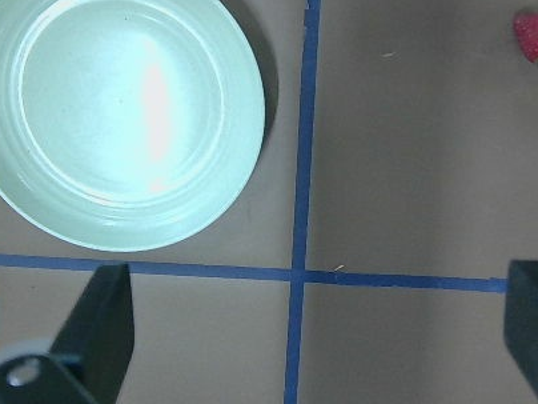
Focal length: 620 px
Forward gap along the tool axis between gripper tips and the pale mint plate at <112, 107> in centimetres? Looks like 26cm.
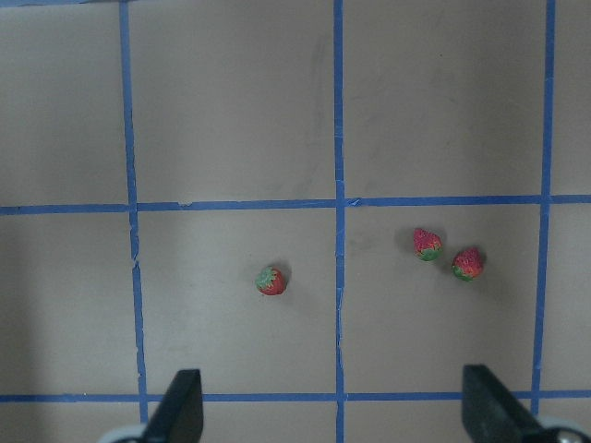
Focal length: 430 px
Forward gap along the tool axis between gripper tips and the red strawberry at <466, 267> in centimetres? Looks like 31cm.
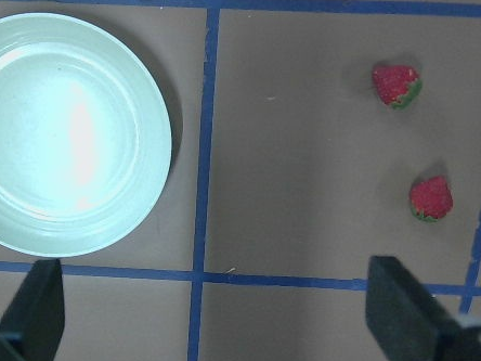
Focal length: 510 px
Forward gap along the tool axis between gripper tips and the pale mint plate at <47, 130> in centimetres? Looks like 26cm.
